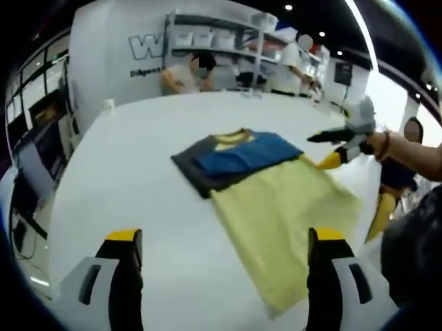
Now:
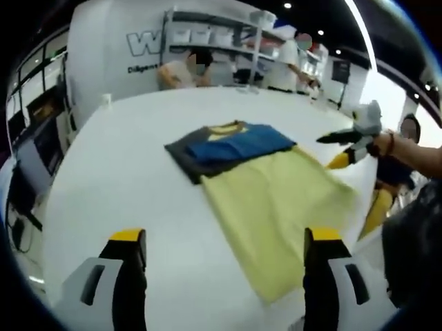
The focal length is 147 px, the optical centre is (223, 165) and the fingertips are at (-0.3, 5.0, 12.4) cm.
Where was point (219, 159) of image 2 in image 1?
[228, 172]
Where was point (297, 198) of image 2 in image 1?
[304, 210]
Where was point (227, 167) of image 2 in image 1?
[236, 180]
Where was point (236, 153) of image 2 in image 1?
[244, 164]
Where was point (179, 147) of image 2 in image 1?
[186, 158]
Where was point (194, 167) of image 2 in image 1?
[203, 181]
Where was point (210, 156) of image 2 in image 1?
[219, 168]
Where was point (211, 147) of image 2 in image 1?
[219, 158]
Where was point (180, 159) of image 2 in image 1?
[187, 171]
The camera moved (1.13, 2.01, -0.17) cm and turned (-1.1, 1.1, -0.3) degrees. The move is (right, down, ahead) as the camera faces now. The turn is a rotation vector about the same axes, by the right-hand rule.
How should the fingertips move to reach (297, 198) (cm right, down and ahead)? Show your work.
Same point in image 1: (304, 210)
Lens distortion: too large to triangulate
Depth: about 26.4 cm
Right of the camera: about 14.7 cm
Down from the camera: about 6.7 cm
Offset = (right, down, depth) - fingertips = (14.7, 6.7, 26.4) - (-0.3, 5.0, 12.4) = (15.0, 1.7, 14.0) cm
Between the fingers? no
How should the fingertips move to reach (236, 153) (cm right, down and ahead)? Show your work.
Same point in image 1: (244, 164)
Lens distortion: small
Corrected for the turn = (244, 164) rotated by (1.1, -1.1, 0.3) degrees = (241, 161)
Parallax in y = 161 - 153 = 8 px, too small to triangulate
Depth: about 34.6 cm
Right of the camera = (x - centre x) * depth / focal length = (236 - 223) * 34.6 / 147 = 3.1 cm
Down from the camera = (y - centre y) * depth / focal length = (153 - 165) * 34.6 / 147 = -2.8 cm
Offset = (right, down, depth) - fingertips = (3.1, -2.8, 34.6) - (-0.3, 5.0, 12.4) = (3.4, -7.8, 22.2) cm
Between the fingers? no
